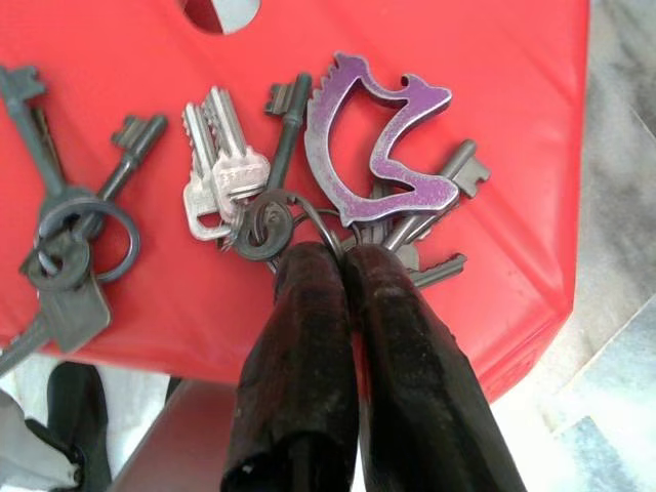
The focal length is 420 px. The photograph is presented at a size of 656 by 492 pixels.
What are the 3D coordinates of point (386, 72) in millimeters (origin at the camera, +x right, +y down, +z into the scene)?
(19, -55, 134)

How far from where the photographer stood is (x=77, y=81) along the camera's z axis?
0.137m

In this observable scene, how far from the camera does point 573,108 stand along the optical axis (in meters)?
0.133

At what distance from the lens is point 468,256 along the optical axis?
127 millimetres

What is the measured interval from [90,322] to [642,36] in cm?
79.5

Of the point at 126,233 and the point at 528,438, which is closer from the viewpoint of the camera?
the point at 126,233

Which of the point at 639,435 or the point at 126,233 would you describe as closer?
the point at 126,233

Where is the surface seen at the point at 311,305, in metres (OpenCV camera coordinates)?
(-0.003, 0.010, 0.065)

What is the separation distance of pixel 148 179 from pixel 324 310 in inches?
3.80

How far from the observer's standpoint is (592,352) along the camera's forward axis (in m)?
0.552

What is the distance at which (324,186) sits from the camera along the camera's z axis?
128mm

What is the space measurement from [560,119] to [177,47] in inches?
5.03

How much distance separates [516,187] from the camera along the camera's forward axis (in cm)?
12.9

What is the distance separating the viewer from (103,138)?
0.135 m

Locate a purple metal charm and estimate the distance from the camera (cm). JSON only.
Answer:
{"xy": [380, 145], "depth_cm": 13.0}

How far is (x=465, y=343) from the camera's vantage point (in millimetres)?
126

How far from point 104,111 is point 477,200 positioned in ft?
0.407
